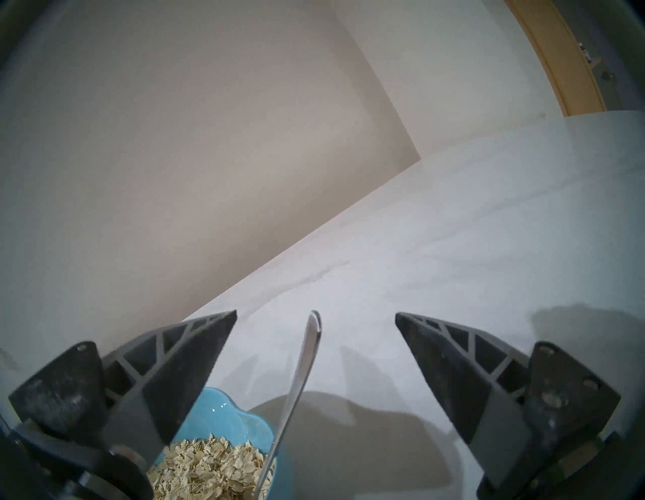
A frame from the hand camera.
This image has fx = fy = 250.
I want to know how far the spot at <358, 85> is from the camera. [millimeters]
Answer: 876 millimeters.
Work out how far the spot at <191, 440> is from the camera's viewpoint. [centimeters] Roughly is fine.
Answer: 19 centimeters.
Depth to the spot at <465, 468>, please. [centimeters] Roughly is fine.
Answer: 9 centimeters.
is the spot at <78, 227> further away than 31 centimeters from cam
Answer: Yes.
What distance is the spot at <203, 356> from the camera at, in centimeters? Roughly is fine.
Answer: 8 centimeters.
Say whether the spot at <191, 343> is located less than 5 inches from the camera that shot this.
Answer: Yes.
